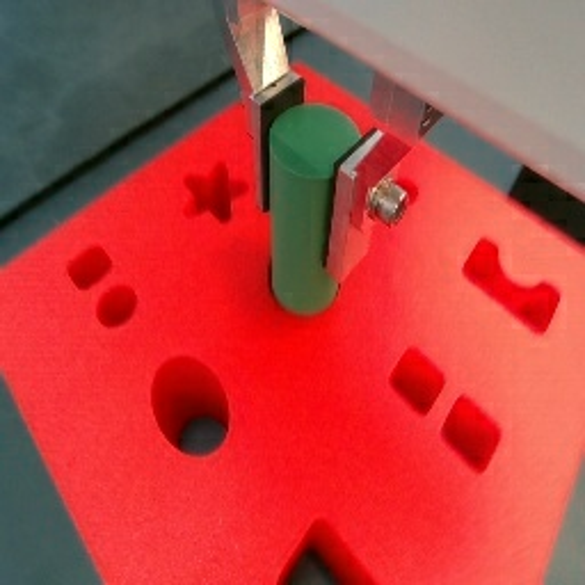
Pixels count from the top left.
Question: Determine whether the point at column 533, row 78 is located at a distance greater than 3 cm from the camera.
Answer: Yes

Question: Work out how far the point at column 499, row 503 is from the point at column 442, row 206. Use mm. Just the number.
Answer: 116

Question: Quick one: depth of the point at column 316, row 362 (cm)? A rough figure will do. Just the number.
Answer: 15

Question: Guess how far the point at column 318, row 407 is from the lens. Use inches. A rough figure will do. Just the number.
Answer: 6

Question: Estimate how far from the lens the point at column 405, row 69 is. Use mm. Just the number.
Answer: 73

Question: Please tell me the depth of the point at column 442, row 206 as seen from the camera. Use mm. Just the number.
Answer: 196

